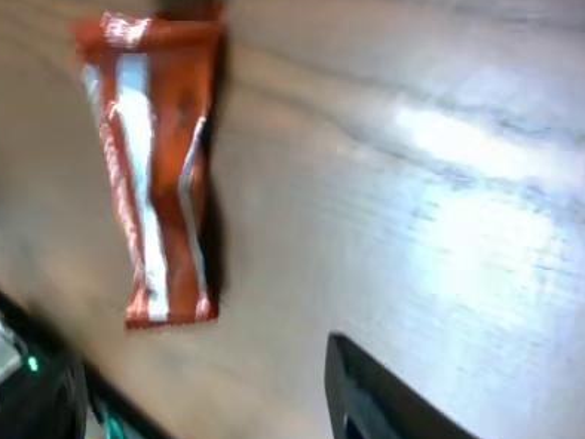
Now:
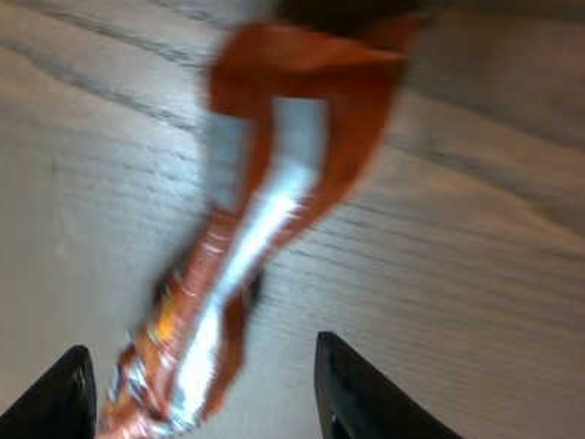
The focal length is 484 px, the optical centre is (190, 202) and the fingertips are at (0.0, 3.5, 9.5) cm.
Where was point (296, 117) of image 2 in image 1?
[126, 63]
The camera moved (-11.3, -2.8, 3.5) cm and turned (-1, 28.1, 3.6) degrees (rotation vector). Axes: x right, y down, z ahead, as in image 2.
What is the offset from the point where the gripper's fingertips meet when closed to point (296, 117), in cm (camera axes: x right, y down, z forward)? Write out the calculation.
In image 1: (126, 63)
Lens distortion: small
With the camera's turn undone = (126, 63) rotated by (1, -28.1, -3.6) degrees = (-170, 35)
Disparity in x = -170 - 296 = -466 px
Pixels from centre = -170 - 190 = -360 px
Depth = (focal length * move right - pixels from centre * move ahead) / disparity = (484 * (-11.3) - (-360) * 3.5) / (-466) = (-5469.2 - (-1260)) / (-466) = -4209.2 / (-466) = 9.0 cm
Right of the camera = (x - centre x) * depth / focal length = (296 - 190) * 9.0 / 484 = 2.0 cm
Down from the camera = (y - centre y) * depth / focal length = (117 - 202) * 9.0 / 484 = -1.6 cm
From the fingertips = (right, down, depth) - fingertips = (2.0, -1.6, 9.0) - (0.0, 3.5, 9.5) = (2.0, -5.1, -0.5) cm
If I closed now, would that point be between the fingertips? no
